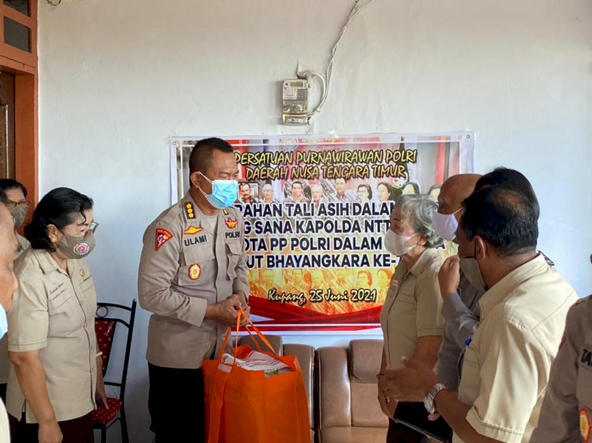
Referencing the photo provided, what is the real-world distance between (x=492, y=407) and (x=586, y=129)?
235 cm

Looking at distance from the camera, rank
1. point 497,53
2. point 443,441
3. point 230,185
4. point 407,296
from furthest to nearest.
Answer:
point 497,53
point 230,185
point 407,296
point 443,441

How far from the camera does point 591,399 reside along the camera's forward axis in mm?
967

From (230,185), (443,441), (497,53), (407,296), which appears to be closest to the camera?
(443,441)

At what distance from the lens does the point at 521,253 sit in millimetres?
1277

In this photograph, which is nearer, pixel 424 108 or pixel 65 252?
pixel 65 252

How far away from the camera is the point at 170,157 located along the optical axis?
9.96ft

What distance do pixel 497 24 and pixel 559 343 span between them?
7.65ft

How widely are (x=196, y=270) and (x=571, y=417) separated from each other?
171 centimetres

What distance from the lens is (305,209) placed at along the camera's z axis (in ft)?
9.94

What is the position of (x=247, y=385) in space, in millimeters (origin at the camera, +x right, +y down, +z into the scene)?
(-211, 712, 2189)

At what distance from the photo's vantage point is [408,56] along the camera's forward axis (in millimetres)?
2951

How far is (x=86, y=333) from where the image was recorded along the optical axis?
2174mm

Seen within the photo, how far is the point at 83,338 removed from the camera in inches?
84.0

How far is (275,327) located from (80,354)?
1239mm

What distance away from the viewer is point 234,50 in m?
2.99

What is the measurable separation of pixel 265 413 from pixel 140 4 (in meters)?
2.41

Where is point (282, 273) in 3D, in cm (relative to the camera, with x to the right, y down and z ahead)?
(-8, 31, 305)

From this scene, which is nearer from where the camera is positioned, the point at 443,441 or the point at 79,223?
the point at 443,441

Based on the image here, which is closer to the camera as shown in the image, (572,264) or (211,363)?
(211,363)

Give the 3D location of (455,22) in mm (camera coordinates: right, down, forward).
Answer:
(922, -1153, 2926)

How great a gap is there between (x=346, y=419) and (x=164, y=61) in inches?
92.1

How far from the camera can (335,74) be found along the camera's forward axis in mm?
2975
